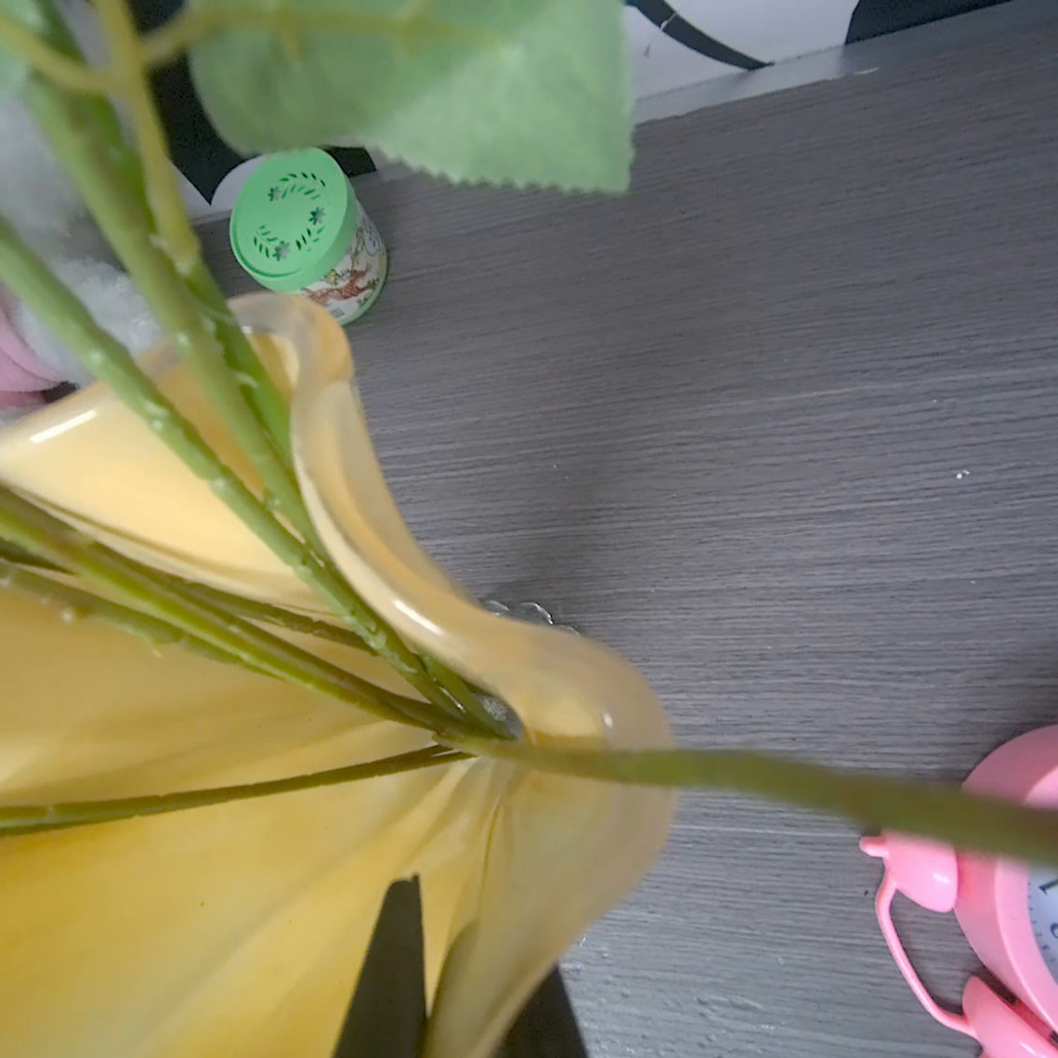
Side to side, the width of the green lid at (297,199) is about 0.067 meters.
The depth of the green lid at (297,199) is 0.319 meters.
